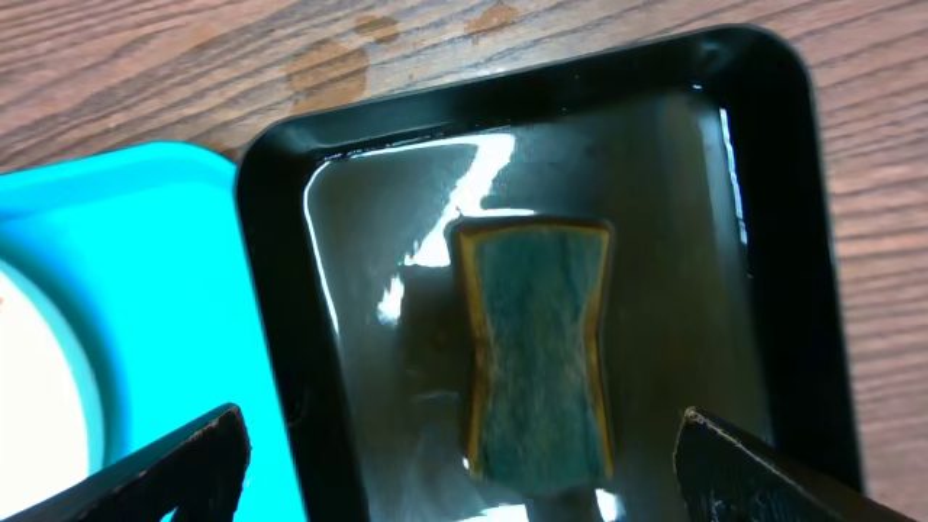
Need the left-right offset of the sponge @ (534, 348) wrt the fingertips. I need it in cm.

right 2.6

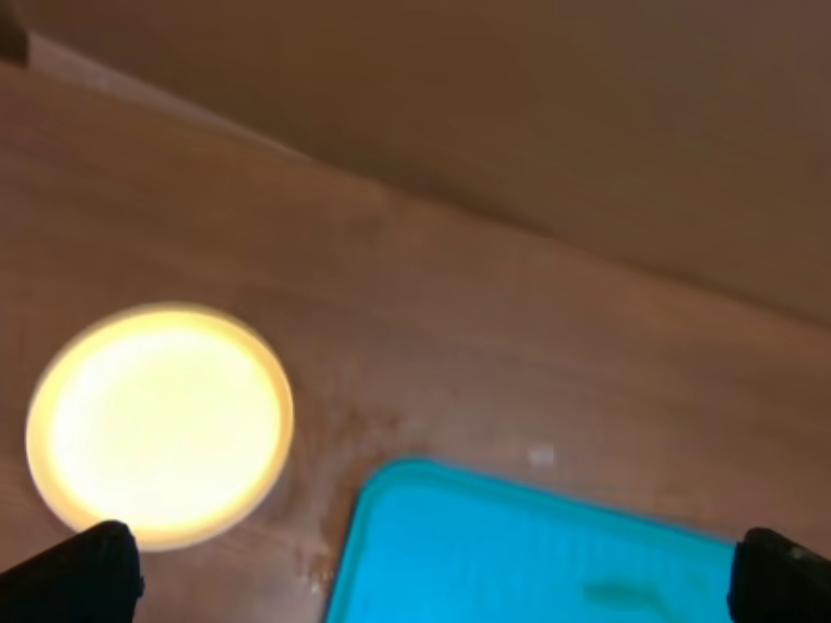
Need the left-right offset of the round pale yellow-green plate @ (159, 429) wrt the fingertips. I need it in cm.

left 21.4

